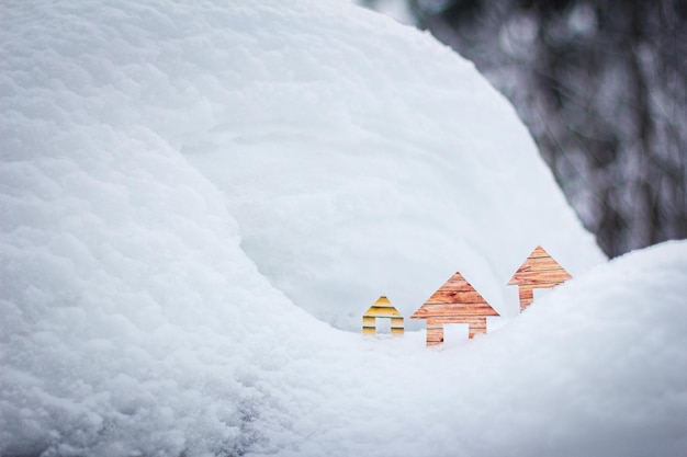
**Question:** Exceeds 4 cm in width: the brown wooden house cutout @ <454, 309>?
**Answer:** Yes.

**Question:** How far into the scene is the brown wooden house cutout @ <454, 309>, counting from the camera? Measure in centimetres.
**Answer:** 50 cm.

